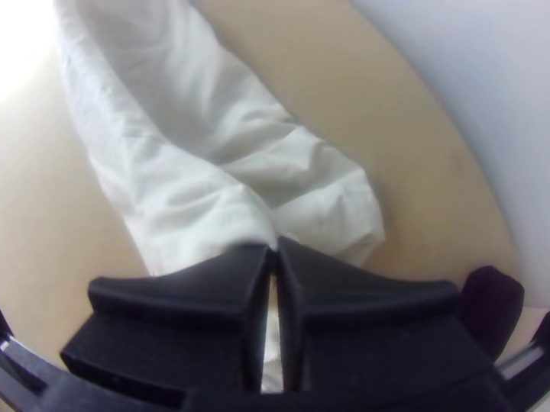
The point at (332, 43) is how far from the camera? In centimetres, please. No need to be exact. Say it as you would aloud.
Answer:
twenty-seven centimetres
What depth does the camera see the point at (225, 54) at? In centimetres, please. No need to be exact. Say it as you would aloud.
Answer:
twenty-four centimetres
Could you work out the distance between the point at (248, 56) and the point at (77, 272)? In centimetres, please. No need to be exact. Say it as you would aloud.
Answer:
thirty centimetres
How far does the camera sit from the point at (198, 56)? In centimetres, please. No need to be exact. Say it as you would aloud.
Answer:
twenty-three centimetres
